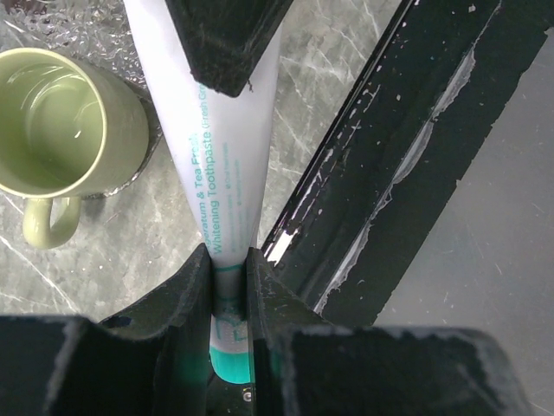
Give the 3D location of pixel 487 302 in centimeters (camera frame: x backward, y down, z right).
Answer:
(-36.5, 8.9, 19.8)

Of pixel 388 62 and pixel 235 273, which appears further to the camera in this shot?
pixel 388 62

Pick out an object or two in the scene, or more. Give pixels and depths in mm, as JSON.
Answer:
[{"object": "white tube", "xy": [224, 173], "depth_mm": 116}, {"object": "green mug", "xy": [129, 130], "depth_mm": 257}]

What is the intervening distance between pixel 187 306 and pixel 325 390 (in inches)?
2.33

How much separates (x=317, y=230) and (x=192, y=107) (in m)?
0.241

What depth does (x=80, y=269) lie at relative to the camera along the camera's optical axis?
32.1 cm

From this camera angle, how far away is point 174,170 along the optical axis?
1.042 feet

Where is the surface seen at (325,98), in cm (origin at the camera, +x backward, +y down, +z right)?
(-32.4, -9.3, 4.1)

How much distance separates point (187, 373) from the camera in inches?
2.87

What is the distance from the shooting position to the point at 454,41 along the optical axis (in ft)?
1.070

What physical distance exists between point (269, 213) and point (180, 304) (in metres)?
0.249

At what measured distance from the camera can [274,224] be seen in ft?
1.098

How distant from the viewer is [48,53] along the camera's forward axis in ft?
0.690

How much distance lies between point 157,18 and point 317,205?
24.5 centimetres

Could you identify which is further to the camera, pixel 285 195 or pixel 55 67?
pixel 285 195

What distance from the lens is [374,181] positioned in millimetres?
337

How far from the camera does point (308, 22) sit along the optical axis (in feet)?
1.027

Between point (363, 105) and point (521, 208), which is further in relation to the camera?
point (521, 208)
